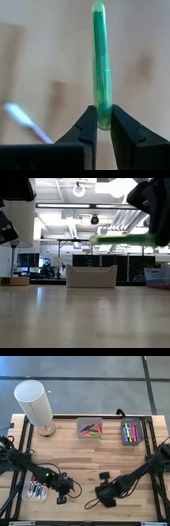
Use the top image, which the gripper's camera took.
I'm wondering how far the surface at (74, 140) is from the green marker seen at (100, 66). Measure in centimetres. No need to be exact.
Approx. 5 cm.
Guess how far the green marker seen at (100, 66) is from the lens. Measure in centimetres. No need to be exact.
Approx. 10 cm.
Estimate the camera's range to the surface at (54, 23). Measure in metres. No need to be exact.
Approx. 0.18 m.
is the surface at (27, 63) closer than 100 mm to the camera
No.
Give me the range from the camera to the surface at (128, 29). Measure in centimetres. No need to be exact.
Approx. 19 cm.
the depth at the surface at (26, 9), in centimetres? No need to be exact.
Approx. 17 cm.
